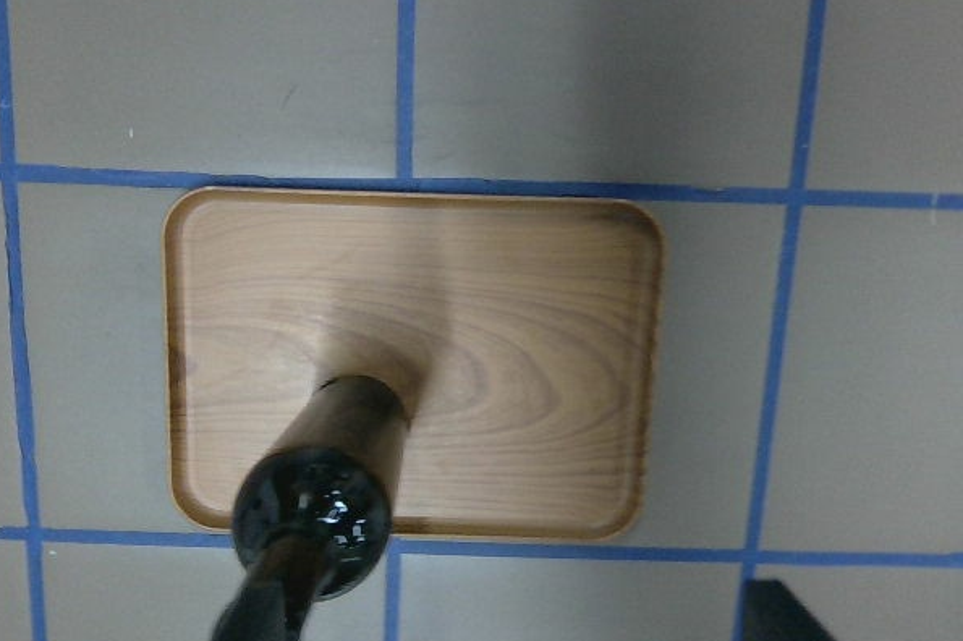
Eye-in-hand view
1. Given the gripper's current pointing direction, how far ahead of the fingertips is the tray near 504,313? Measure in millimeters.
324
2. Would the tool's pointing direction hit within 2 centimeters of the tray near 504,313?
nope
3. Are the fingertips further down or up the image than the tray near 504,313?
down
